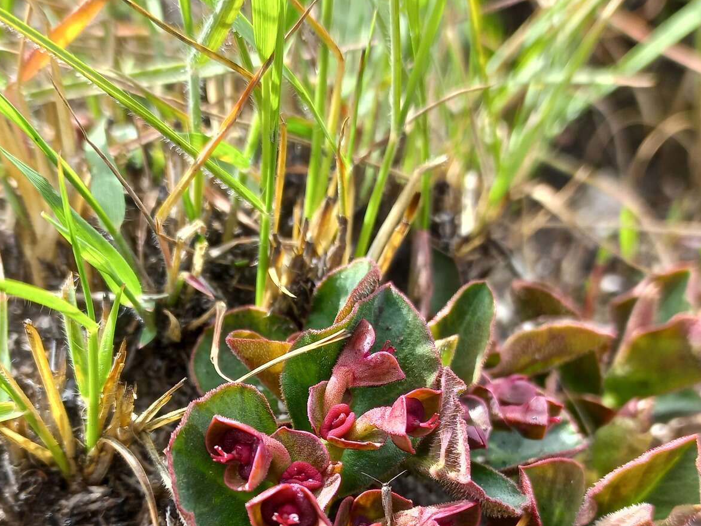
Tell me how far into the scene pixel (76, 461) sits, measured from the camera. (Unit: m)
roughly 0.151 m
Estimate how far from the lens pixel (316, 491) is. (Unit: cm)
roughly 14.3 cm
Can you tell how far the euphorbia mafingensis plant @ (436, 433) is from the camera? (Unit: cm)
roughly 14.5 cm
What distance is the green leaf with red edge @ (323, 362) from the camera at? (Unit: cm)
roughly 14.9 cm
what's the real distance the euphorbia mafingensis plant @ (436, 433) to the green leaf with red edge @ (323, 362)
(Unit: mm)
roughly 19 mm
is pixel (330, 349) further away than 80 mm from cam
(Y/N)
Y
